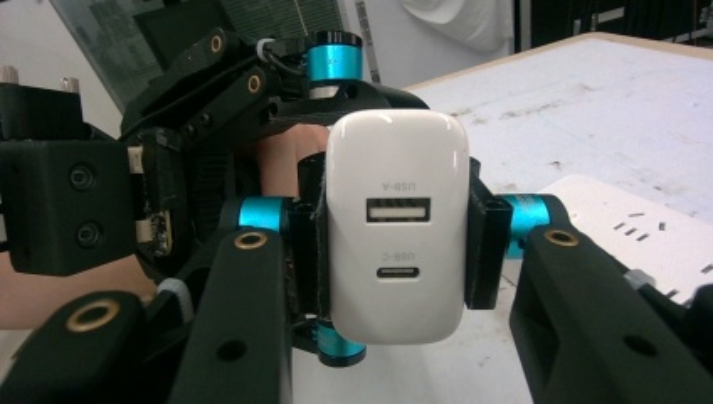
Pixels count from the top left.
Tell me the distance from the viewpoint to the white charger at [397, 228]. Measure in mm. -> 85 mm
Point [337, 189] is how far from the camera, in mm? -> 86 mm
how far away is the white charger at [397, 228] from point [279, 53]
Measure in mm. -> 65 mm
